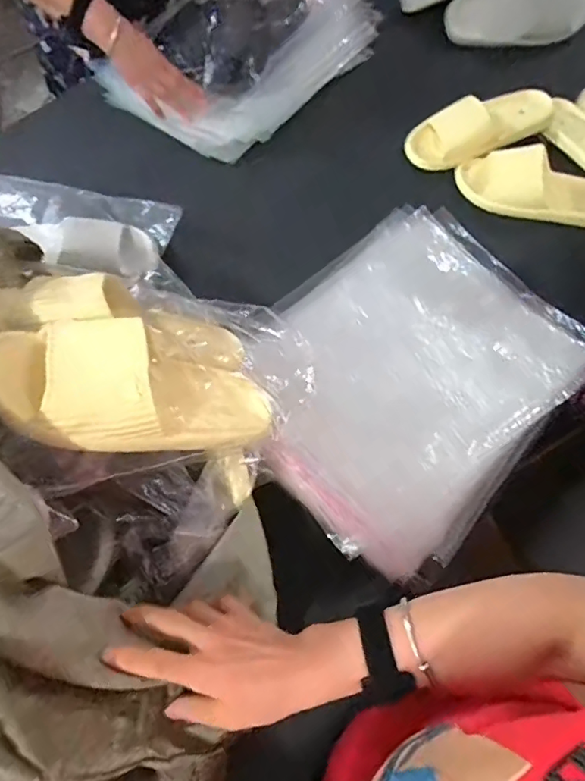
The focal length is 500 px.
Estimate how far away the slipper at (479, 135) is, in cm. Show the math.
Edges: (405, 154), (549, 95)
True size across the line of sight ≈ 26.9 cm
Size in the image = √((549 − 405)² + (154 − 95)²) = 156 px
Depth = focal length × true size ÷ size in the image = 500 × 26.9 ÷ 156 = 86.2 cm
